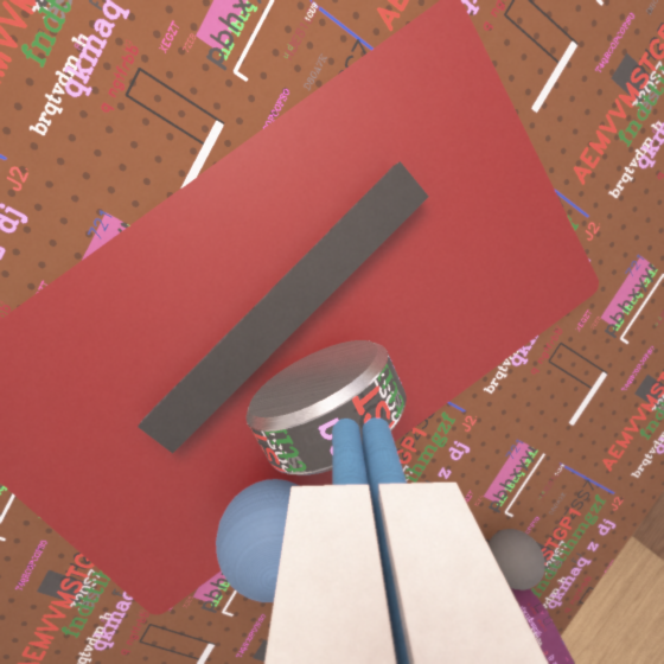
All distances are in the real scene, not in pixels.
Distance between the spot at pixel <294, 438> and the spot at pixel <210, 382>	8.2 centimeters
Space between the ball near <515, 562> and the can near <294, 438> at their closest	15.9 centimeters
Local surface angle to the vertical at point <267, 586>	80 deg
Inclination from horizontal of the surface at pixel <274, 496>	79 deg
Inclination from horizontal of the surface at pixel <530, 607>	90 deg
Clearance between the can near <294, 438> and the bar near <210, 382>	1.0 centimeters
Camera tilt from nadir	15 deg
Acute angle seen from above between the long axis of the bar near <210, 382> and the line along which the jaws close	43 deg
